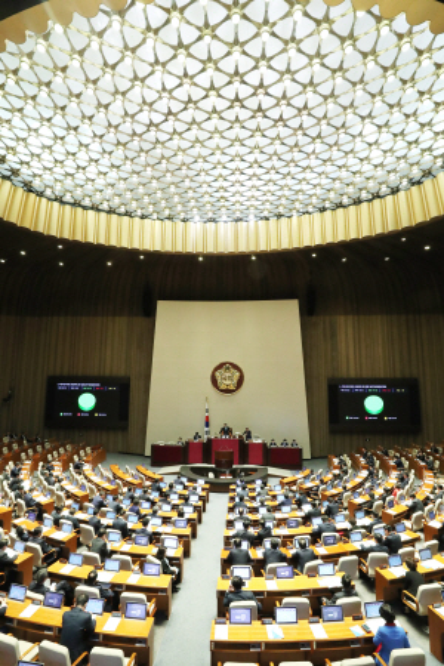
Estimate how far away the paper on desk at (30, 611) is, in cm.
604.7
